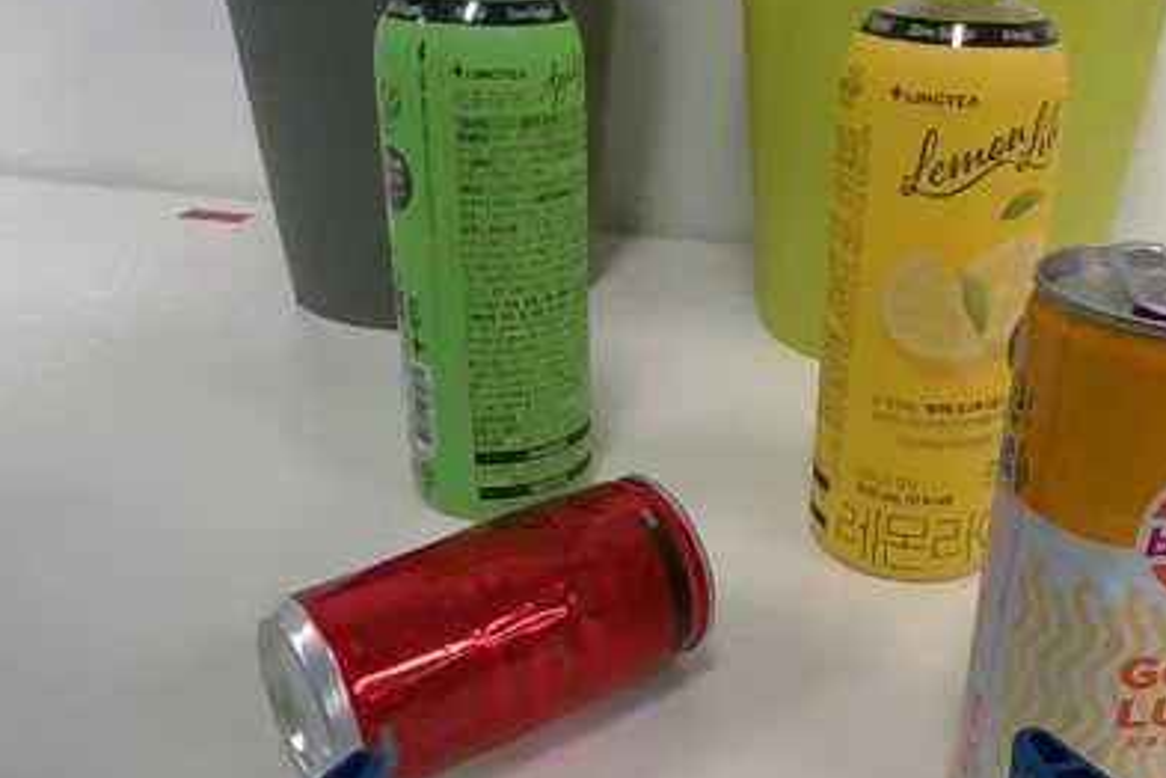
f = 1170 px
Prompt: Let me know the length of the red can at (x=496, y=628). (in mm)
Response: 110 mm

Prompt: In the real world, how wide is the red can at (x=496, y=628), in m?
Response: 0.052 m

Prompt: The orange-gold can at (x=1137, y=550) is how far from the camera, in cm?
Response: 22.1 cm

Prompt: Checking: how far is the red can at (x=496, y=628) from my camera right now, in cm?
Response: 27.1 cm

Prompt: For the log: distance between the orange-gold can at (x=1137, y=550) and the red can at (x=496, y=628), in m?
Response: 0.142 m

